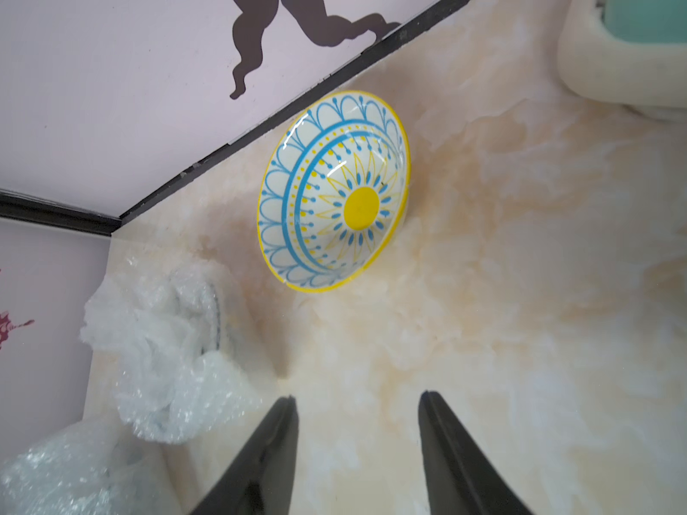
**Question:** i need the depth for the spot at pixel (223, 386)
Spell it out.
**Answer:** two hundred one millimetres

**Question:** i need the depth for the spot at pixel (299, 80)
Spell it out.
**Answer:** three hundred fourteen millimetres

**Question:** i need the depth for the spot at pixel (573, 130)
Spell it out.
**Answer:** one hundred forty-eight millimetres

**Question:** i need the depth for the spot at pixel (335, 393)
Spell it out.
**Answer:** two hundred fifteen millimetres

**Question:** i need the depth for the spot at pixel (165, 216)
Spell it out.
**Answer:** four hundred fifty-three millimetres

